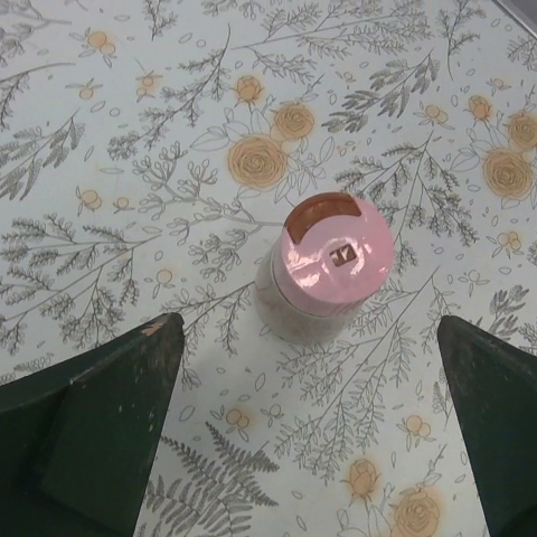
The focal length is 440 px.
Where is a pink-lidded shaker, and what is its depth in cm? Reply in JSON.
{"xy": [329, 260], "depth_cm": 17.2}
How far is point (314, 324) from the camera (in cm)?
26.6
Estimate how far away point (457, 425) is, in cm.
27.2
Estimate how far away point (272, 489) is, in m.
0.249
